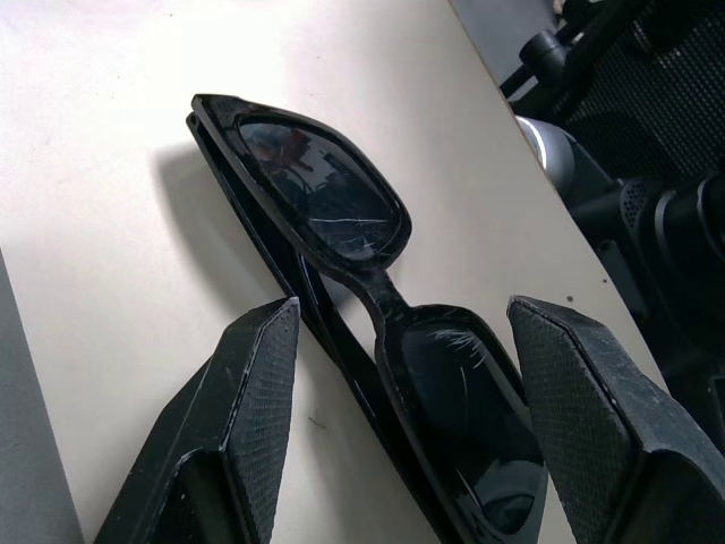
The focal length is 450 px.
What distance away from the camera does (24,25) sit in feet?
0.412

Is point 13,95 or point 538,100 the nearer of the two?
point 13,95

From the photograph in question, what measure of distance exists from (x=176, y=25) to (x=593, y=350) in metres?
0.153

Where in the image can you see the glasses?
(329, 193)

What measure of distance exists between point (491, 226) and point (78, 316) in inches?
4.85

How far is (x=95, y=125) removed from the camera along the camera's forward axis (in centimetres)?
12.0

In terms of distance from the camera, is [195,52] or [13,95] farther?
[195,52]

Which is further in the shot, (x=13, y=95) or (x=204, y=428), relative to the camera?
(x=13, y=95)

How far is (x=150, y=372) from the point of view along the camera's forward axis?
100 mm

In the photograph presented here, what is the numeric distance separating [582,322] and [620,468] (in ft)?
0.090

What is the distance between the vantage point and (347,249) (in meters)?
0.114

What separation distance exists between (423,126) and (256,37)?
65 mm

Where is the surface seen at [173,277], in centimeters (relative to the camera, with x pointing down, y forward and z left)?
(0.1, 11.1, 4.7)

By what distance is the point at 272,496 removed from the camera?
77 millimetres

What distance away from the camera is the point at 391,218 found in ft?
0.428

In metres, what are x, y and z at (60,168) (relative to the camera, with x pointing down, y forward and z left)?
(-0.027, 0.113, 0.077)

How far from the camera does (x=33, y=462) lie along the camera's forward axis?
0.281 feet

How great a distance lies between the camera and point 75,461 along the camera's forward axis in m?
0.089
